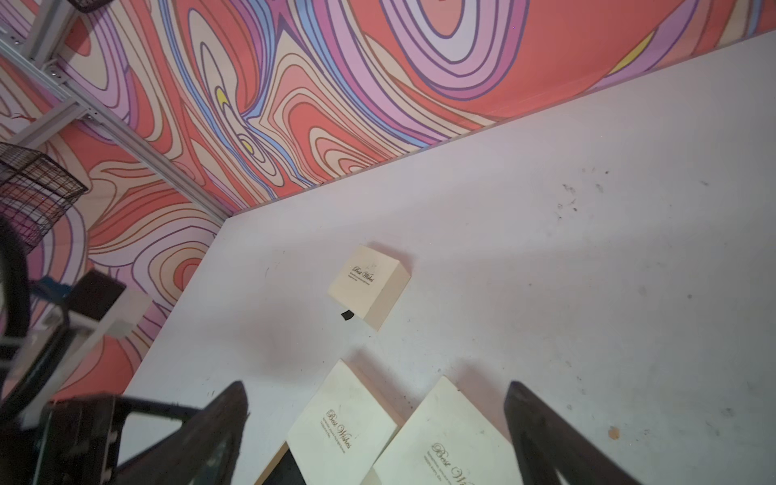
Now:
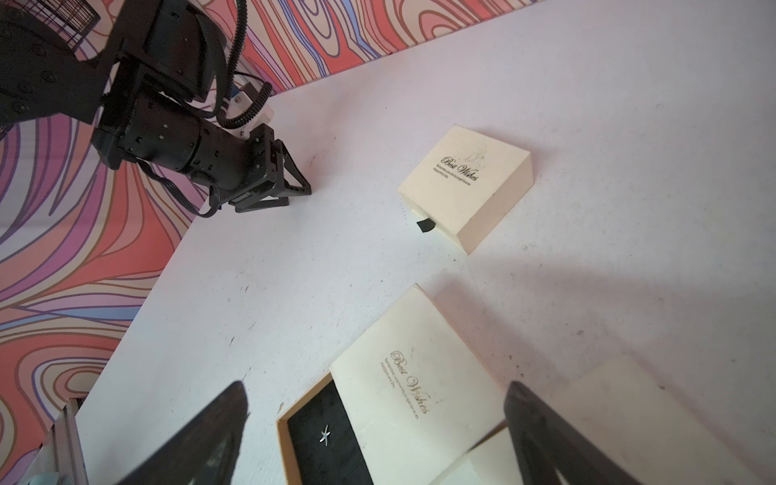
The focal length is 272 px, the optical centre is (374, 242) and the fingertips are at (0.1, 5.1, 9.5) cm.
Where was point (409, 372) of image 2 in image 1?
[338, 422]
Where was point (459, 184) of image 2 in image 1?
[363, 285]
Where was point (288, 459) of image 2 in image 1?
out of view
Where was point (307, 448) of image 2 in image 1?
out of view
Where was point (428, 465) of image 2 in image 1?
[352, 481]
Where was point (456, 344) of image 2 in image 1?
[365, 395]
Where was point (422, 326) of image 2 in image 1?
[345, 387]
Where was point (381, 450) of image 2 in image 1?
out of view
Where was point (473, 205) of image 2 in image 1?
[371, 298]
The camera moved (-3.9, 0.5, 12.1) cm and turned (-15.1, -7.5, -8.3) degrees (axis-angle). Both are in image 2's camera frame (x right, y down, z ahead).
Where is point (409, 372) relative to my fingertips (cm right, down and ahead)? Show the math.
Match in image 1: (338, 422)
Lens distortion: small
Corrected for the turn = (338, 422) rotated by (15.1, 7.5, 8.3) degrees = (359, 328)
Shift in x = 359 − 409 = -50 px
Pixels from centre = 359 − 374 = -15 px
Depth = (focal length × move right − pixels from centre × move ahead) ÷ shift = (272 × (-3.9) − (-15) × 12.1) ÷ (-50) = (-1060.8 − (-181.5)) ÷ (-50) = -879.3 ÷ (-50) = 17.6 cm
Right of the camera ≈ 2.2 cm
Down from the camera ≈ 7.9 cm
From the fingertips = (right, down, depth) − fingertips = (2.2, 7.9, 17.6) − (0.1, 5.1, 9.5) = (2.1, 2.8, 8.1) cm
Between the fingers? no
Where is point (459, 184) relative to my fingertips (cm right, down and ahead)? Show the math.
Match in image 1: (363, 285)
Lens distortion: small
Corrected for the turn = (363, 285) rotated by (15.1, 7.5, 8.3) degrees = (398, 214)
Shift in x = 398 − 459 = -61 px
Pixels from centre = 398 − 374 = 24 px
Depth = (focal length × move right − pixels from centre × move ahead) ÷ shift = (272 × (-3.9) − 24 × 12.1) ÷ (-61) = (-1060.8 − 290.4) ÷ (-61) = -1351.2 ÷ (-61) = 22.2 cm
Right of the camera ≈ 6.9 cm
Down from the camera ≈ -4.4 cm
From the fingertips = (right, down, depth) − fingertips = (6.9, -4.4, 22.2) − (0.1, 5.1, 9.5) = (6.8, -9.5, 12.7) cm
Between the fingers? no
